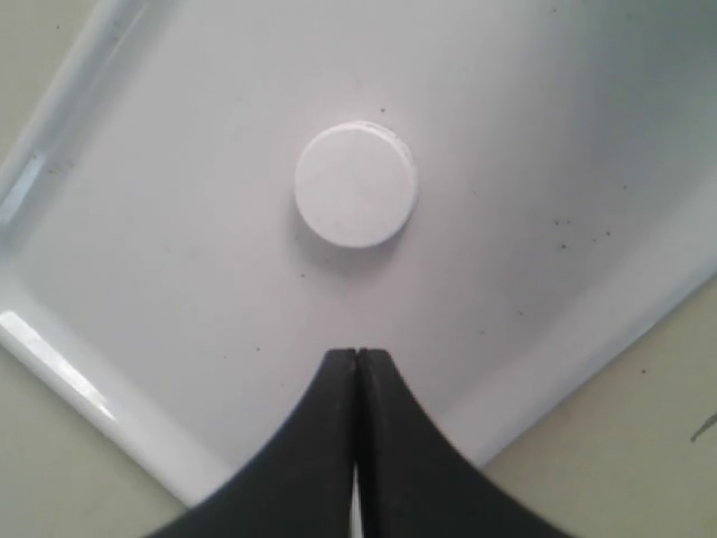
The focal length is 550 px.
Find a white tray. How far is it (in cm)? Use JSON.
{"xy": [173, 297], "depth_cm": 20.4}
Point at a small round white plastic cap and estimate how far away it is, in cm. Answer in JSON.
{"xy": [356, 184], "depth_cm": 16.7}
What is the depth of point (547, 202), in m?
0.170
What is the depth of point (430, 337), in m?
0.187
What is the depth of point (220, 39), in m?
0.178
